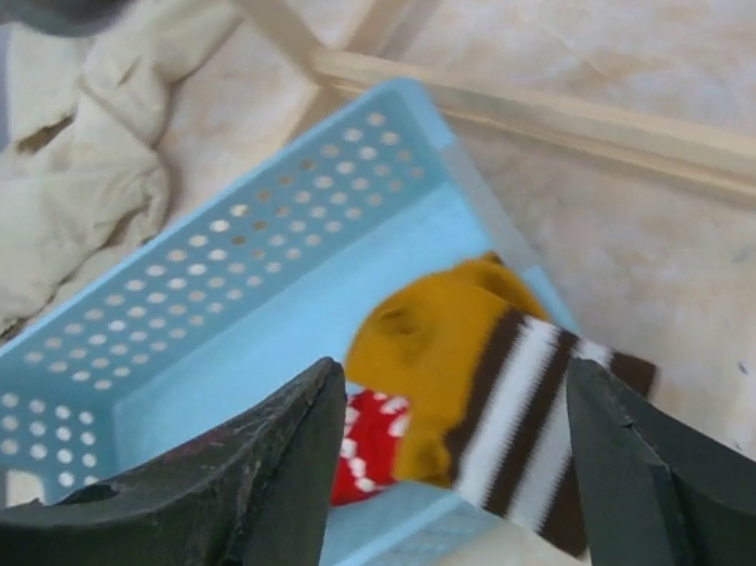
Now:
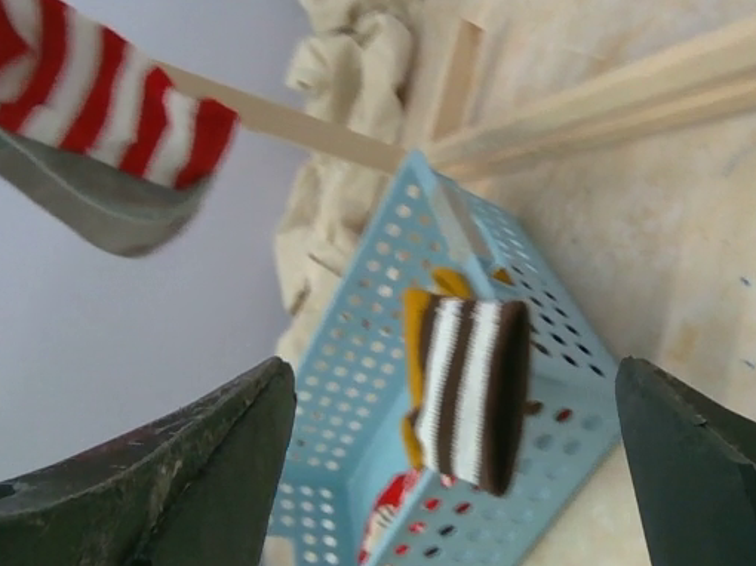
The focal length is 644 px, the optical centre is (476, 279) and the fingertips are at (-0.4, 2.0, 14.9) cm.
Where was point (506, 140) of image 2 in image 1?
[487, 108]
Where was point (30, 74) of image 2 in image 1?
out of view
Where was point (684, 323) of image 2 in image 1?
[670, 384]
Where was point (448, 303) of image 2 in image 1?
[531, 322]
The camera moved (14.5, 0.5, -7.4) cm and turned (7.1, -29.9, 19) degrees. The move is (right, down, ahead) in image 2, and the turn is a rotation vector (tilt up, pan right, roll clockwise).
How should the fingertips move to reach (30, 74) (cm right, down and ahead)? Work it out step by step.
Same point in image 1: out of view, so can't triangulate
Depth ≈ 28.8 cm
Right of the camera ≈ -20.3 cm
Down from the camera ≈ -9.3 cm
Offset = (right, down, depth) - fingertips = (-20.3, -9.3, 28.8) - (-0.4, 2.0, 14.9) = (-19.9, -11.3, 13.9) cm
Would closing now pinch that exact spot? no
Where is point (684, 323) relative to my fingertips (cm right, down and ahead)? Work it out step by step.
Same point in image 1: (670, 384)
Lens distortion: small
Corrected for the turn = (670, 384) rotated by (-7.1, 29.9, -19) degrees = (1224, 356)
Shift in x = 1224 - 684 = 540 px
Pixels from centre = 1224 - 476 = 748 px
Depth = (focal length * move right - pixels from centre * move ahead) / shift = (644 * 14.5 - 748 * (-7.4)) / 540 = (9338 - (-5535.2)) / 540 = 14873.2 / 540 = 27.5 cm
Right of the camera = (x - centre x) * depth / focal length = (684 - 476) * 27.5 / 644 = 8.9 cm
Down from the camera = (y - centre y) * depth / focal length = (323 - 279) * 27.5 / 644 = 1.9 cm
Offset = (right, down, depth) - fingertips = (8.9, 1.9, 27.5) - (-0.4, 2.0, 14.9) = (9.3, -0.1, 12.6) cm
Would closing now pinch that exact spot? no
